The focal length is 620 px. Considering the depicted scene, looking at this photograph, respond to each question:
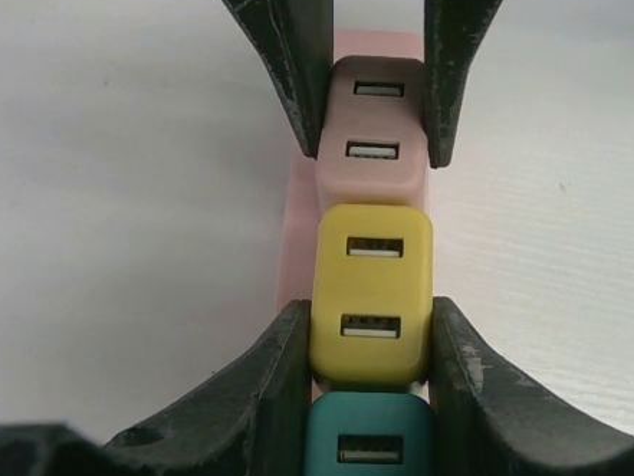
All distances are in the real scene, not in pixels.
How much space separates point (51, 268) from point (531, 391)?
18.2cm

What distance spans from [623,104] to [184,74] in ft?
0.595

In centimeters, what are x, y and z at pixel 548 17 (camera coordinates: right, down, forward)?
(10.4, -9.9, 26.9)

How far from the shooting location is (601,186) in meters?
0.229

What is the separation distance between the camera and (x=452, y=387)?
0.091 m

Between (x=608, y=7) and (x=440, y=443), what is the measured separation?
0.248 metres

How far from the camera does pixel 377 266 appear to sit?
0.435ft

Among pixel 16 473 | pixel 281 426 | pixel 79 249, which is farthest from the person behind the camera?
pixel 79 249

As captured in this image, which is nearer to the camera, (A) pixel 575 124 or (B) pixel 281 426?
(B) pixel 281 426

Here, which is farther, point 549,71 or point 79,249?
point 549,71

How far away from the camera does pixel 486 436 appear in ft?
0.233

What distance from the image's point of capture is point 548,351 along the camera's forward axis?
7.94 inches

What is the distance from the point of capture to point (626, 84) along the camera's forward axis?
251 millimetres

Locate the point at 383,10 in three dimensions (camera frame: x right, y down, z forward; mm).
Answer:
(30, -101, 272)

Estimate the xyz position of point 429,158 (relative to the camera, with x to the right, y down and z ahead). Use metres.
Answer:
(0.028, -0.020, 0.152)

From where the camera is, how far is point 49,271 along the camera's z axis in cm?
22.2

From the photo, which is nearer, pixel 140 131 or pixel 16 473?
pixel 16 473

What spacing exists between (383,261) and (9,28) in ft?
0.724

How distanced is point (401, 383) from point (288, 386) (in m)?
0.038

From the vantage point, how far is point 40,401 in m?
0.202

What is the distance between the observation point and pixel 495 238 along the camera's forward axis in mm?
221

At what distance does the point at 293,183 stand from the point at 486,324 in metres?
0.080

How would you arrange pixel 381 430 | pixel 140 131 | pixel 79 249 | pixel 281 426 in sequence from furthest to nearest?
pixel 140 131
pixel 79 249
pixel 381 430
pixel 281 426
